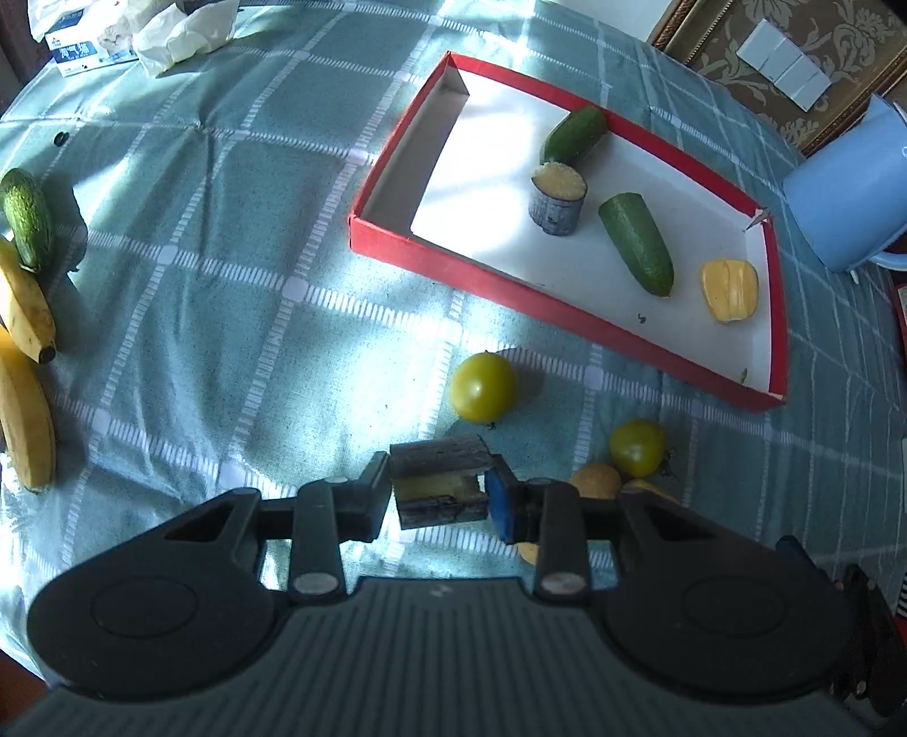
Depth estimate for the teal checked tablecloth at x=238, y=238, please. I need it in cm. 22.3 cm
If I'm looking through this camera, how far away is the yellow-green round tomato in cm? 19.7 cm
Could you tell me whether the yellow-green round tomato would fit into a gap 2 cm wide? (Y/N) N
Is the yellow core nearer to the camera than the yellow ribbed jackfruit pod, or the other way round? the yellow core
